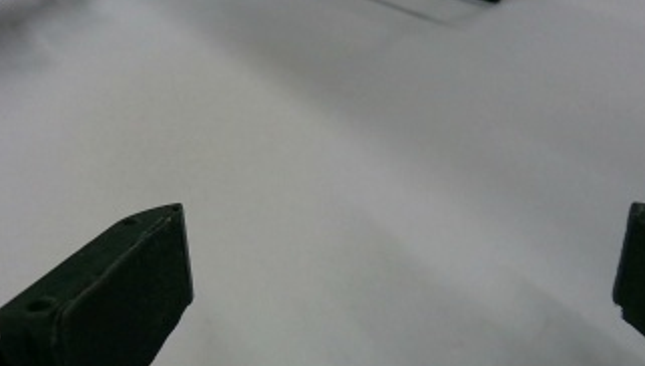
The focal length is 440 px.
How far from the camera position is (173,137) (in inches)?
8.81

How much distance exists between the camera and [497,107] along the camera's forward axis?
17.2cm

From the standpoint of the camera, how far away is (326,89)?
0.212 m

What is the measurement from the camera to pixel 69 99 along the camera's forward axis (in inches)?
11.11

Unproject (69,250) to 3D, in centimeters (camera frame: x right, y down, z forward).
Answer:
(-10.7, 2.9, 19.4)

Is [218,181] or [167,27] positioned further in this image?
[167,27]

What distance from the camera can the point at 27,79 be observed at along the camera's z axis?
318 mm

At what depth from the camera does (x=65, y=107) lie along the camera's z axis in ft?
0.910

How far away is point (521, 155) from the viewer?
15.4cm

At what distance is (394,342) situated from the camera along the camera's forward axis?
12.7cm

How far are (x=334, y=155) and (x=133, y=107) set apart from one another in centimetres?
13.4

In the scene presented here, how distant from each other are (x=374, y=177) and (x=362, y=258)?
0.114 feet

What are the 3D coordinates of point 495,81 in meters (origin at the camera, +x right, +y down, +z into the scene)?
(0.074, -0.043, 0.181)

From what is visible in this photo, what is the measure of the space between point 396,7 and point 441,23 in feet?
0.105

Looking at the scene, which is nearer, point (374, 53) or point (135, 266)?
point (135, 266)

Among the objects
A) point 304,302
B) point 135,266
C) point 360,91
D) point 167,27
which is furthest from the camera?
point 167,27

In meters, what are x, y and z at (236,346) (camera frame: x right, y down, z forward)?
(-0.027, 0.053, 0.142)

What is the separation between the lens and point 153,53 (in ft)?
0.945

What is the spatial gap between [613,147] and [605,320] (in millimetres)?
64

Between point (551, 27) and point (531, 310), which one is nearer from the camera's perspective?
point (531, 310)

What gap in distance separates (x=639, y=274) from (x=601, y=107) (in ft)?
0.333

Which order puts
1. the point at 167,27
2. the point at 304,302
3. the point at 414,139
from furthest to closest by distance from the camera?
the point at 167,27
the point at 414,139
the point at 304,302

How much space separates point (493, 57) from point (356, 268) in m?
0.116
